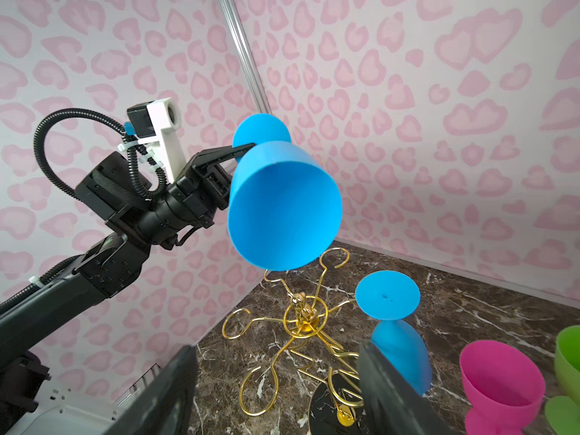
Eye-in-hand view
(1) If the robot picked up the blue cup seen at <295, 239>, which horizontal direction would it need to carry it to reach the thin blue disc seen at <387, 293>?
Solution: right
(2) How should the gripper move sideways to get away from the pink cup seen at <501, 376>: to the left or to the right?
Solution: left
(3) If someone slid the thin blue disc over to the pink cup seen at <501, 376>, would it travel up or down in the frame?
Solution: down
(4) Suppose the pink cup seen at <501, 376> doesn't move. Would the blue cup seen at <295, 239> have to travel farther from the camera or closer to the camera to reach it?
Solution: farther
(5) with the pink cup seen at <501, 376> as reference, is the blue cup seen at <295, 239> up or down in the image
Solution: up
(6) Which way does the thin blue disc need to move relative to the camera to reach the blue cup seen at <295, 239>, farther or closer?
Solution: closer
